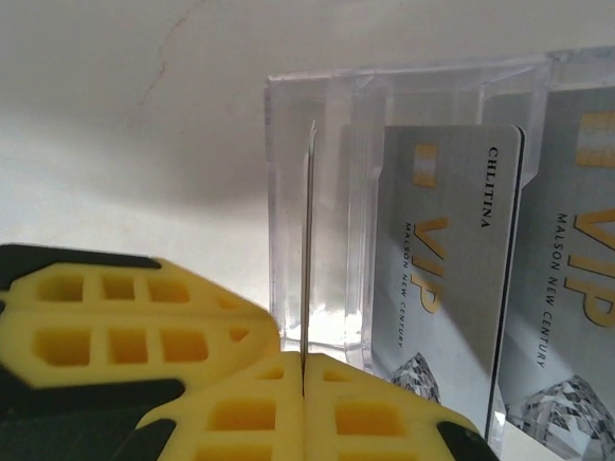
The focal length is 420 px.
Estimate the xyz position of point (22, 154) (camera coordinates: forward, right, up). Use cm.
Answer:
(21.7, -15.2, 4.0)

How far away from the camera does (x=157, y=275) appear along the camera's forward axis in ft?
0.362

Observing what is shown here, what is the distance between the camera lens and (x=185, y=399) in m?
0.070

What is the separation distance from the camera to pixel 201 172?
7.11 inches

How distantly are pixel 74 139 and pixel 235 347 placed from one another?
0.527 ft

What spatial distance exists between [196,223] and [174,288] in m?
0.079

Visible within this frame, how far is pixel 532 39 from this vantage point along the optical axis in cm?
12.8

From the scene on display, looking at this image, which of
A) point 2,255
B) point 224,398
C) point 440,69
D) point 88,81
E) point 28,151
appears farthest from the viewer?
point 28,151

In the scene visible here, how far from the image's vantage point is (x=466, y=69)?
0.136 metres

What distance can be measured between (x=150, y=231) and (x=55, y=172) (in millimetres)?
65

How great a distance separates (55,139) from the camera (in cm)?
20.6

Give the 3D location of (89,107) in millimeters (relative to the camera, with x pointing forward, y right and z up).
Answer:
(195, -104, 59)

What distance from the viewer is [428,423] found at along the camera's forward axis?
0.064 m

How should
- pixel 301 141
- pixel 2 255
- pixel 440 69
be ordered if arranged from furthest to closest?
pixel 301 141 > pixel 440 69 > pixel 2 255

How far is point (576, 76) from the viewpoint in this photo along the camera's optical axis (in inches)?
4.94

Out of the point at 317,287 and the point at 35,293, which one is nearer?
the point at 35,293

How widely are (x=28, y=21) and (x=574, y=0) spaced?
0.230 m

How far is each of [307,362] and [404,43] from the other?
112mm

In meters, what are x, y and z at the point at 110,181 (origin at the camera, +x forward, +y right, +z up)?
(0.199, -0.096, 0.024)

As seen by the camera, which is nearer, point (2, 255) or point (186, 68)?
point (2, 255)

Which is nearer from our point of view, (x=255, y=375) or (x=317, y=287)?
(x=255, y=375)

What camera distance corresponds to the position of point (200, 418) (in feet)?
0.210

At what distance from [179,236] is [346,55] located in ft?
0.353
